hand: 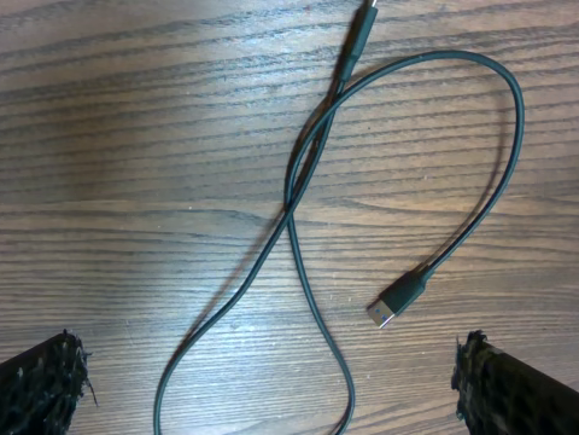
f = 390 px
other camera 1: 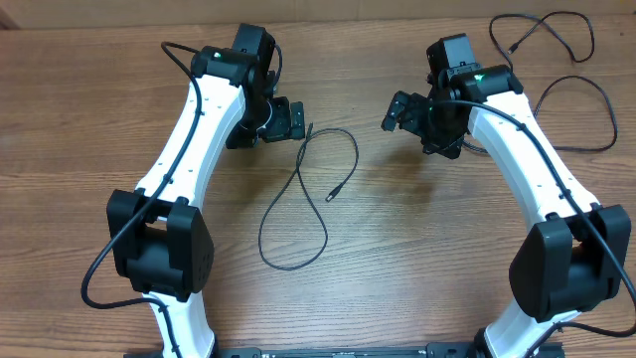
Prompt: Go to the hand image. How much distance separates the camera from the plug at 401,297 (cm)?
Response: 24.7 cm

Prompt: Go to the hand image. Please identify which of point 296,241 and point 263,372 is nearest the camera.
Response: Point 296,241

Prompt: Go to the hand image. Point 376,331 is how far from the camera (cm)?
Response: 26.6 cm

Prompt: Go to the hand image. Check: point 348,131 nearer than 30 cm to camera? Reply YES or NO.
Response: YES

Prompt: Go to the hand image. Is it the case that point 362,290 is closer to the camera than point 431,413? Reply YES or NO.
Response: YES

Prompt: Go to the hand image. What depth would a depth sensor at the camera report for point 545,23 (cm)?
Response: 21.2 cm

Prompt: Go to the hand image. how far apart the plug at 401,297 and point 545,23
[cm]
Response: 17.1 cm

